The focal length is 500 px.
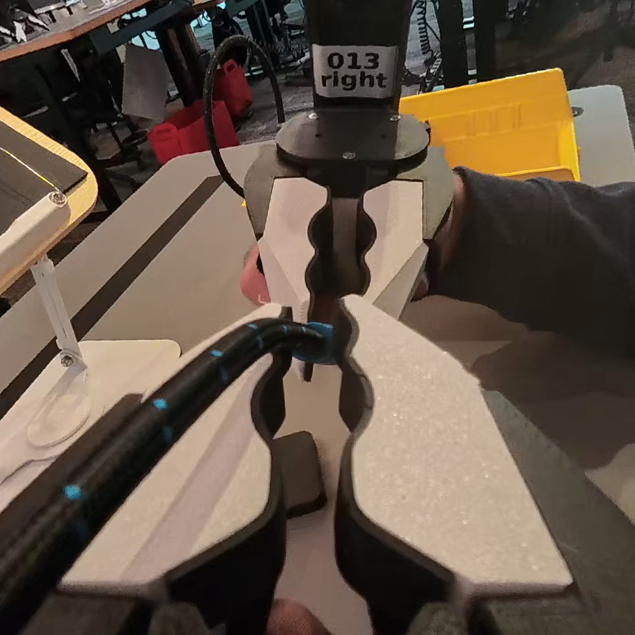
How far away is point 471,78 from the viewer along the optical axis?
9.502ft

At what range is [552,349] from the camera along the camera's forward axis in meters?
0.38

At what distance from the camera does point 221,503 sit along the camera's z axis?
7.1 centimetres

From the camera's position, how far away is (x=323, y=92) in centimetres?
25.9

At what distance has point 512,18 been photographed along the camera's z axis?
3.30 m

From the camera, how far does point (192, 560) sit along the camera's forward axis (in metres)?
0.06

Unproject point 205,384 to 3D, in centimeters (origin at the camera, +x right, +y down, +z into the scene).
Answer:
(-1.9, 1.2, 8.5)

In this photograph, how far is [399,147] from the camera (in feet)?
0.78

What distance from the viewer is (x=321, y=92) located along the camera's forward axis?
0.26m

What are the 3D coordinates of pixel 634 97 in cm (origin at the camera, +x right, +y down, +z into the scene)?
(133.3, -91.7, 220.6)

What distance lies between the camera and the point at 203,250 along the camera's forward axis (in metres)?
0.67
